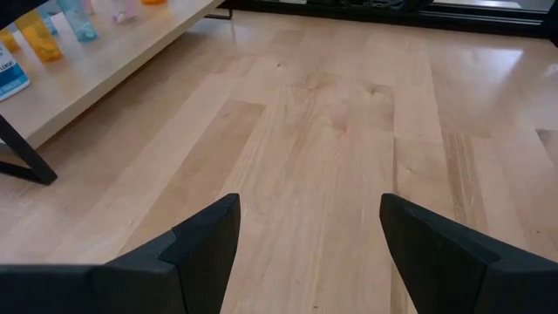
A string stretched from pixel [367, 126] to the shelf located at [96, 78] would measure twenty-eight centimetres.
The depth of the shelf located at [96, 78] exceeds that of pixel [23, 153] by six centimetres.
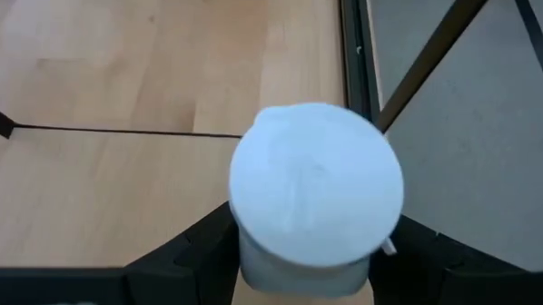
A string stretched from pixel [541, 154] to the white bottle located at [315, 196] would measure one hundred forty-five centimetres.
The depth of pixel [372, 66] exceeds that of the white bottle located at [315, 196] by fifteen centimetres.
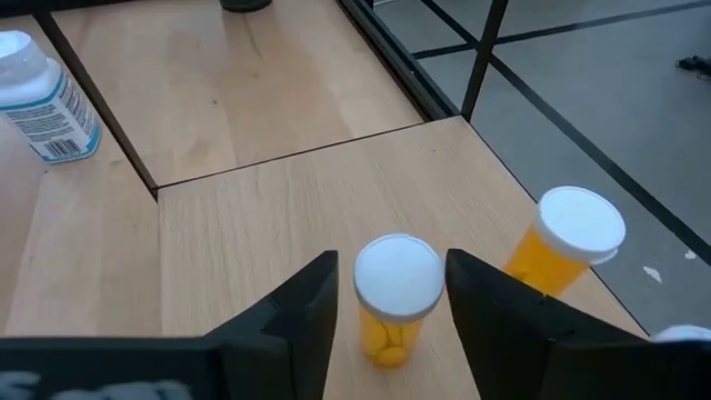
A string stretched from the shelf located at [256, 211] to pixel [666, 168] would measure one hundred seventy-eight centimetres.
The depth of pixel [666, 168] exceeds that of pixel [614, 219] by one hundred thirty-one centimetres.
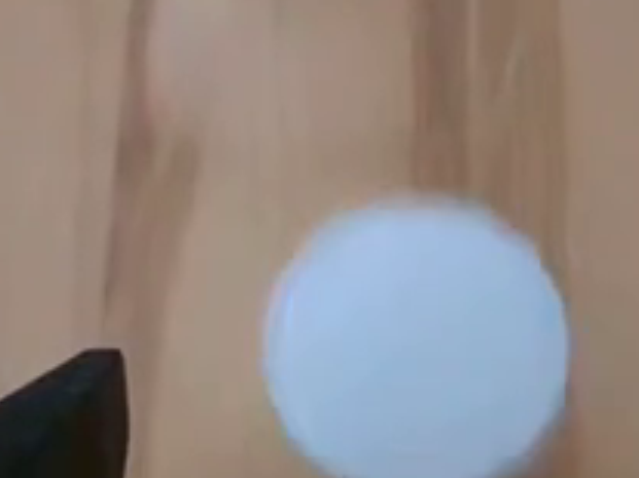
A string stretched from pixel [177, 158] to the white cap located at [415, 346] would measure eight centimetres.
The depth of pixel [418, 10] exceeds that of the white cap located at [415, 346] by eight centimetres.
